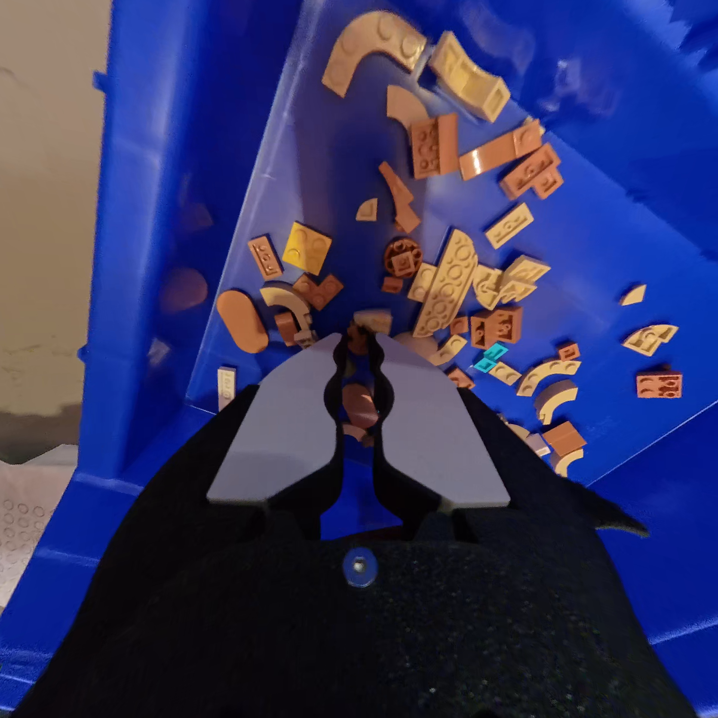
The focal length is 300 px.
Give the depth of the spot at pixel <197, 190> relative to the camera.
About 8.4 cm.
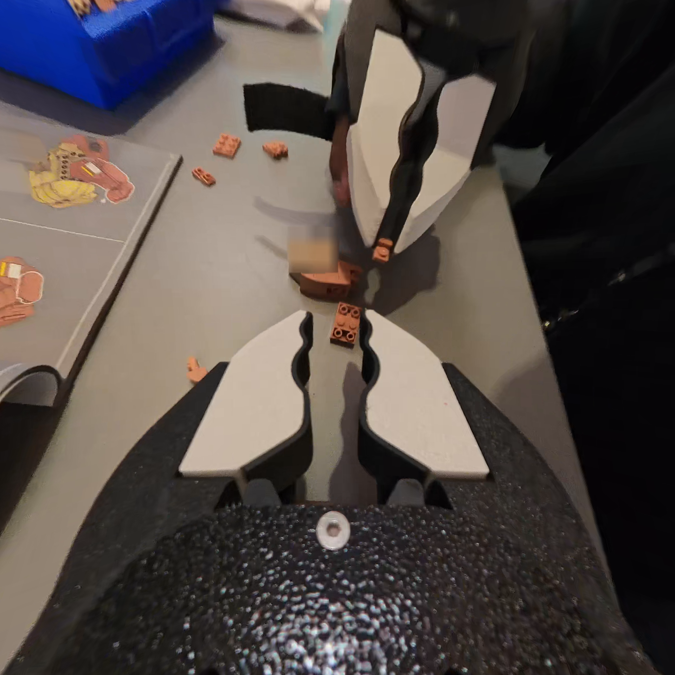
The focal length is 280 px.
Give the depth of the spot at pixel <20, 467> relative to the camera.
About 12.6 cm.
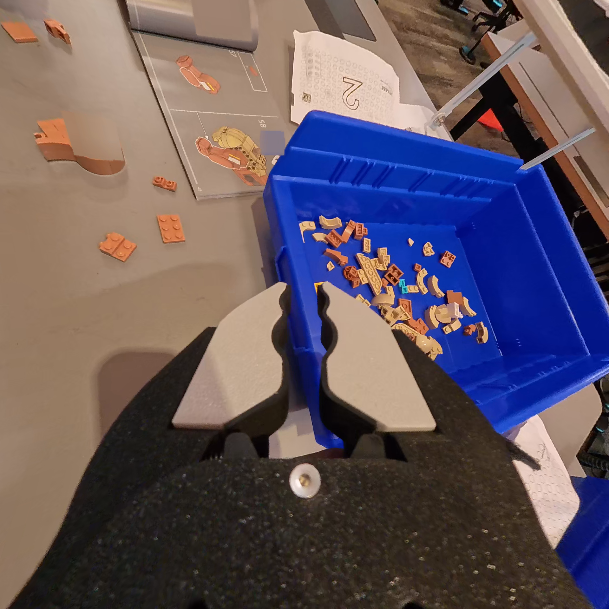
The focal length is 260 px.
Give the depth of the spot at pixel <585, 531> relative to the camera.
About 26.2 cm.
